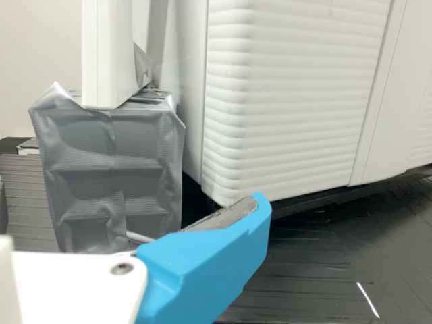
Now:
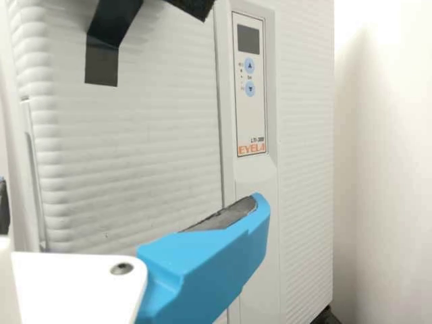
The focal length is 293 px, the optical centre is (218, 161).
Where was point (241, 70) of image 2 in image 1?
out of view
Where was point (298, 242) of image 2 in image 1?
out of view
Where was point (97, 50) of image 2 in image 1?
out of view
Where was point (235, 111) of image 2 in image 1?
out of view
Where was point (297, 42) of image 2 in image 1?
out of view
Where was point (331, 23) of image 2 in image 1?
out of view
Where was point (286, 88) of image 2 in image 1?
out of view
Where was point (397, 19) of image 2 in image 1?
out of view
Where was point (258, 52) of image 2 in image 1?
out of view
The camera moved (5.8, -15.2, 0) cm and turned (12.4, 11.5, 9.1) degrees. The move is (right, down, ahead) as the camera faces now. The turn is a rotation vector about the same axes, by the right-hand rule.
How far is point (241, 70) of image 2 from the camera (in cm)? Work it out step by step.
Match in image 1: out of view, so can't triangulate
Estimated depth ≈ 22.8 cm
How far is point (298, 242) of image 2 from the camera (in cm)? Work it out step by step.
Match in image 1: out of view, so can't triangulate
Estimated depth ≈ 29.7 cm
